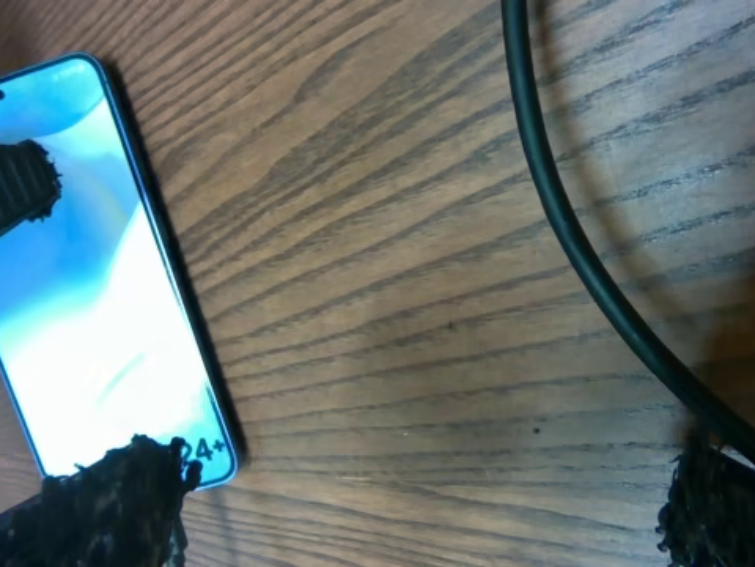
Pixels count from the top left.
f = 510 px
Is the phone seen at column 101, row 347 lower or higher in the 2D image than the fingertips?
higher
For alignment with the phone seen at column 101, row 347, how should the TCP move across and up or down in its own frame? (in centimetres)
left: 11.8, down: 2.5
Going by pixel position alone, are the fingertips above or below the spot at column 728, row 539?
above
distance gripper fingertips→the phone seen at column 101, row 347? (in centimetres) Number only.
14.5
